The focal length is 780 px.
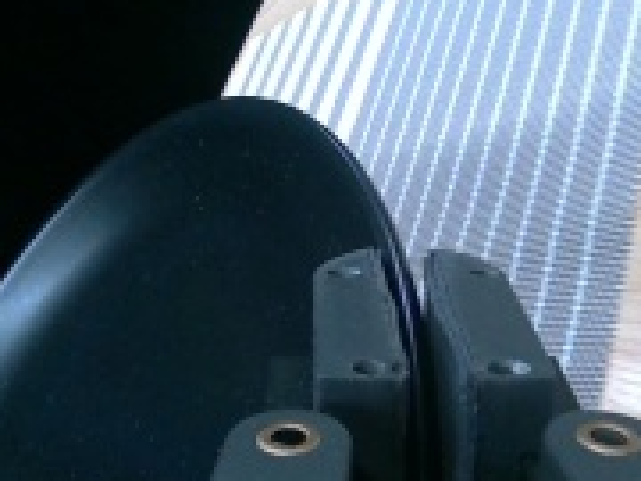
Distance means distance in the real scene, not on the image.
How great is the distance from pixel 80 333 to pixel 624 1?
0.678 ft

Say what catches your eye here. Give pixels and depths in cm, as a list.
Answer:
- pan (122, 361): 20.8 cm

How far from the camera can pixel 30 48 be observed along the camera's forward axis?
1.068 meters

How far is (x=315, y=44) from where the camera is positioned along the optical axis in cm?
43.8

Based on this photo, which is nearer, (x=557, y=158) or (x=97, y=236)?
(x=97, y=236)

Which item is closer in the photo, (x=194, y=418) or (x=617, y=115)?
(x=194, y=418)

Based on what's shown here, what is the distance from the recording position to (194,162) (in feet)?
0.650

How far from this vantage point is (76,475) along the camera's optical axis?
0.669 feet

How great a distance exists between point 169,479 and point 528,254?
12.7 cm

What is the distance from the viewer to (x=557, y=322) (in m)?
0.218

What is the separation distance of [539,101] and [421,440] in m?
0.210

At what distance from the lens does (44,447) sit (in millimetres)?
214

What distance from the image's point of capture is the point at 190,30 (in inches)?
48.22

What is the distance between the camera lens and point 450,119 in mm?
305

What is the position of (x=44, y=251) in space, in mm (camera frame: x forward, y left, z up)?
(230, 81, -3)

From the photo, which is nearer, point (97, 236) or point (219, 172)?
point (219, 172)

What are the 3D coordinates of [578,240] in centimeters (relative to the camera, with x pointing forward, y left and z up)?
(22.7, -7.6, 0.0)

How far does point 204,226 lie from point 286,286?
1.43 inches
